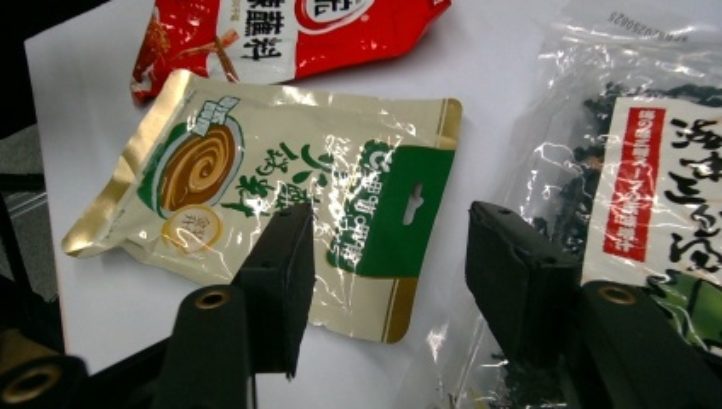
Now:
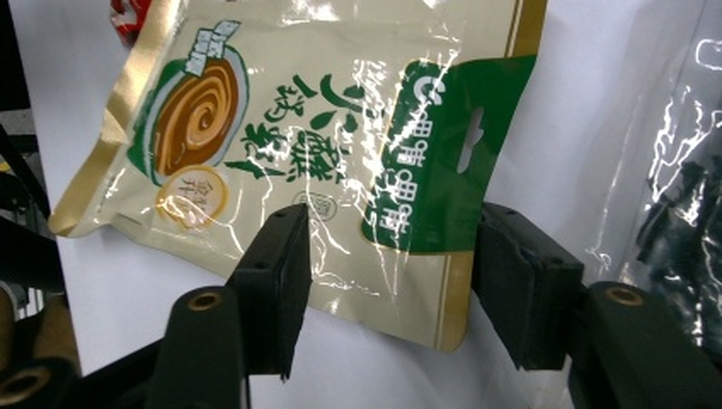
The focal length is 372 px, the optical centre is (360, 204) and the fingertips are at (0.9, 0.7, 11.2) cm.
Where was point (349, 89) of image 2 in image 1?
[323, 156]
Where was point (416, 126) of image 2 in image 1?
[370, 185]
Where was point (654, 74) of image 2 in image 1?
[522, 161]
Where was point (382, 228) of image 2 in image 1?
[342, 257]
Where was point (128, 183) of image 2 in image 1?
[136, 215]
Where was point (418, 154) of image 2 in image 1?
[370, 205]
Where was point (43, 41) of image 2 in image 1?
[58, 96]
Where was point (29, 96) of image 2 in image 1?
[40, 139]
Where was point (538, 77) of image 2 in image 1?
[457, 160]
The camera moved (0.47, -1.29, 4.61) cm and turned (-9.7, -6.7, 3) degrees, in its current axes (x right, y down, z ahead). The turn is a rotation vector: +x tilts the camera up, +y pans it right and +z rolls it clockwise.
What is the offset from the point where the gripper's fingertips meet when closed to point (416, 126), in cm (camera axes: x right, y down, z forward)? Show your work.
Same point in image 1: (370, 185)
Lens distortion: small
Without the rotation = (370, 185) rotated by (9.7, 6.7, -3) degrees = (412, 118)
Disparity in y = 118 - 126 = -8 px, too small to triangulate
Depth by eye: about 13.2 cm
Right of the camera = (x - centre x) * depth / focal length = (416 - 360) * 13.2 / 372 = 2.0 cm
Down from the camera = (y - centre y) * depth / focal length = (126 - 204) * 13.2 / 372 = -2.8 cm
From the fingertips = (right, down, depth) - fingertips = (2.0, -2.8, 13.2) - (0.9, 0.7, 11.2) = (1.1, -3.5, 2.0) cm
Would the fingertips close on that exact spot? no
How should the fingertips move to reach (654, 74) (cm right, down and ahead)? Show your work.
Same point in image 1: (522, 161)
Lens distortion: small
Without the rotation = (522, 161) rotated by (9.7, 6.7, -3) degrees = (580, 80)
Disparity in x = 580 - 654 = -74 px
Pixels from centre = 580 - 360 = 220 px
Depth = (focal length * move right - pixels from centre * move ahead) / disparity = (372 * 0.47 - 220 * 4.61) / (-74) = (174.84 - 1014.2) / (-74) = -839.36 / (-74) = 11.3 cm
Right of the camera: about 9.1 cm
Down from the camera: about -4.0 cm
From the fingertips = (right, down, depth) - fingertips = (9.1, -4.0, 11.3) - (0.9, 0.7, 11.2) = (8.2, -4.7, 0.1) cm
Would the fingertips close on that exact spot? no
